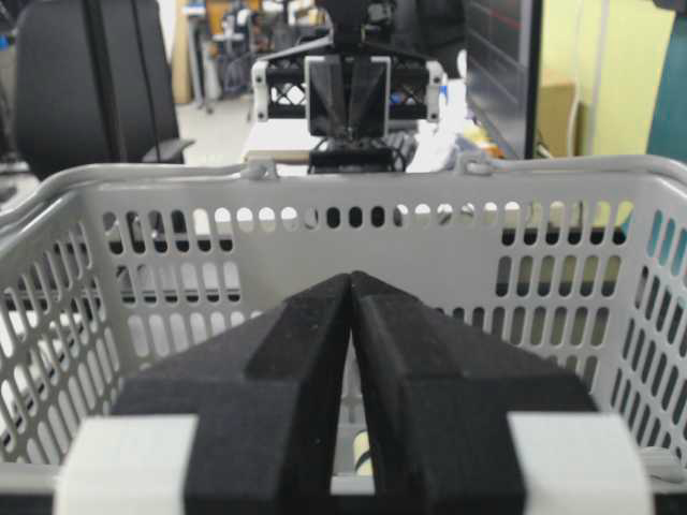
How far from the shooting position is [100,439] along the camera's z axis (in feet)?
0.26

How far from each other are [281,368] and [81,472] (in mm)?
29

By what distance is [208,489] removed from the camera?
7.8cm

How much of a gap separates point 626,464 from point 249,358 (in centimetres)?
4.9

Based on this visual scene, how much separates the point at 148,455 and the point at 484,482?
0.125 feet

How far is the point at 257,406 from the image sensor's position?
85 mm

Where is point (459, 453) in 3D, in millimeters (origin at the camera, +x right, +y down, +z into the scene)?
(14, 21, 79)

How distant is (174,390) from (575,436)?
0.152 feet

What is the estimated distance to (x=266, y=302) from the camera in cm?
53.2

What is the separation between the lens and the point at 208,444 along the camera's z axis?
79 millimetres

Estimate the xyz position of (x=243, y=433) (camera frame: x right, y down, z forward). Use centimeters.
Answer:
(-1.1, 1.9, 8.1)

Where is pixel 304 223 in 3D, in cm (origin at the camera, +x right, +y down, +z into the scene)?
(-2.5, -3.2, 50.2)

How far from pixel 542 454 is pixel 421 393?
17 mm

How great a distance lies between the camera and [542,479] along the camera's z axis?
0.08 metres

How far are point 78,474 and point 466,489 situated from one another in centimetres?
4.4

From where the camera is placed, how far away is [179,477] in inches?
3.11

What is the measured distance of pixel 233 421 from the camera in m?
0.08

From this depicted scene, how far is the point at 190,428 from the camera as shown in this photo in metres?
0.08
